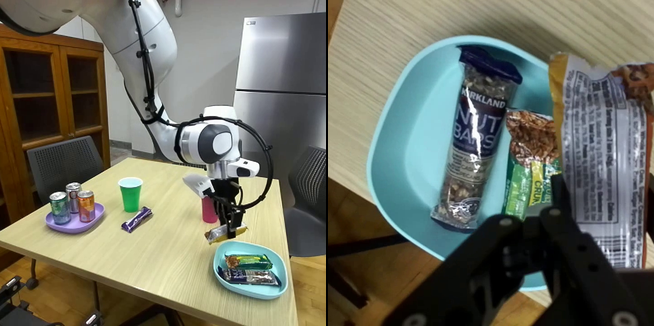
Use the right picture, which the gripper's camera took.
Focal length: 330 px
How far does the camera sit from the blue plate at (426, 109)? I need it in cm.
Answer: 25.8 cm
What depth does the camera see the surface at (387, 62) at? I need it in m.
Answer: 0.255 m
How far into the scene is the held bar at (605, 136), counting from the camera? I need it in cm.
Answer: 13.4 cm
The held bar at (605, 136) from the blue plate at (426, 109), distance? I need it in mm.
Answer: 159 mm
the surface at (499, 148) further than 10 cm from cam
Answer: Yes
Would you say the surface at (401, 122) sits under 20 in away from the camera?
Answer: Yes
